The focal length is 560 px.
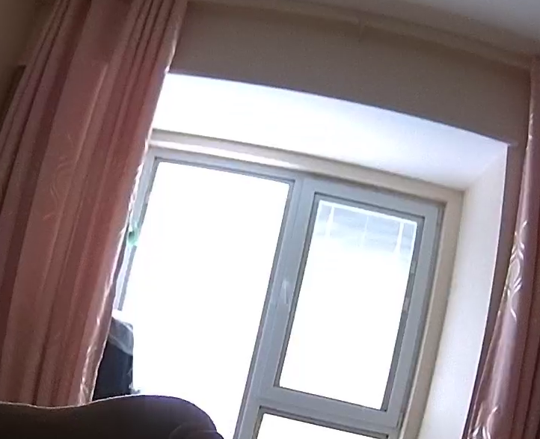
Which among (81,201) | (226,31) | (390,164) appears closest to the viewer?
(81,201)

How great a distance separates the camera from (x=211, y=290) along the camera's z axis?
9.481ft

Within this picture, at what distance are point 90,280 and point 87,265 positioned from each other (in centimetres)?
6.1

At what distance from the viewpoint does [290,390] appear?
2.799 m

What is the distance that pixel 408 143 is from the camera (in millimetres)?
2666

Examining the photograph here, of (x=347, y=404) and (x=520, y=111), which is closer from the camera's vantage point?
(x=520, y=111)

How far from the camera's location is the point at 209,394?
2.737 meters

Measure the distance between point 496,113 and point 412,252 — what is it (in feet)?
3.139

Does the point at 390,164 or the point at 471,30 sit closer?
the point at 471,30

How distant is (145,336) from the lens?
2.767 metres

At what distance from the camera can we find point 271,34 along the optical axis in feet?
8.150

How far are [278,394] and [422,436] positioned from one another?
782 millimetres

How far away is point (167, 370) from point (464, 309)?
4.956 ft

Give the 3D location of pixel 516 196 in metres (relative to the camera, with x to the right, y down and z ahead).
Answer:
(1.073, -0.144, 2.287)

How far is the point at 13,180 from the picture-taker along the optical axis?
7.149 ft

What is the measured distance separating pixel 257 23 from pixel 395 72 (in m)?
0.652

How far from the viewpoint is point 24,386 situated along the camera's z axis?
1.935m

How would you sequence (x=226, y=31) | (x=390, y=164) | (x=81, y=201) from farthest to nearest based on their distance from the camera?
(x=390, y=164) > (x=226, y=31) > (x=81, y=201)

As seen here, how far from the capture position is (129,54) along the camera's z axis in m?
2.343

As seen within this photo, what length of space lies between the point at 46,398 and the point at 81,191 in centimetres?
84.0

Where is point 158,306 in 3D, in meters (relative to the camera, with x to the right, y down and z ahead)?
(-0.573, 0.443, 2.827)

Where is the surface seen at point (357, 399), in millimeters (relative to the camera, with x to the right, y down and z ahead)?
(469, 922, 2792)

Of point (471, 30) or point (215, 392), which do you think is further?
point (215, 392)
